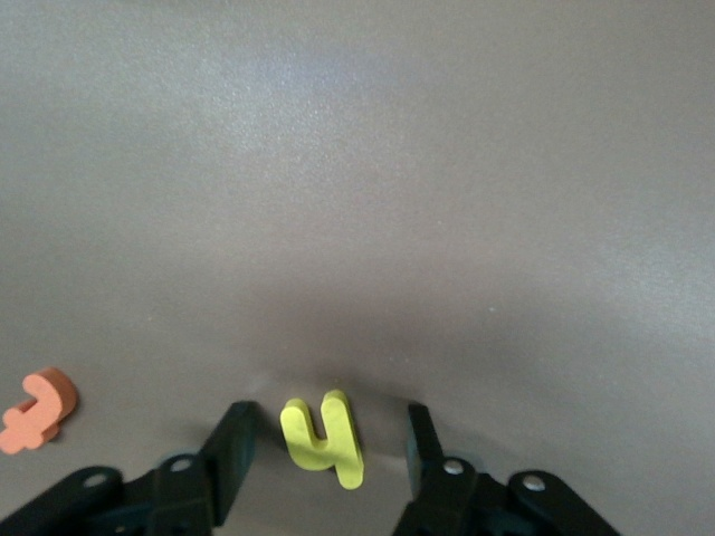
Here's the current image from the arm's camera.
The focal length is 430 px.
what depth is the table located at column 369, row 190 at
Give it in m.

roughly 0.145 metres

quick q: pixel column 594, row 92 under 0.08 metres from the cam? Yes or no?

no

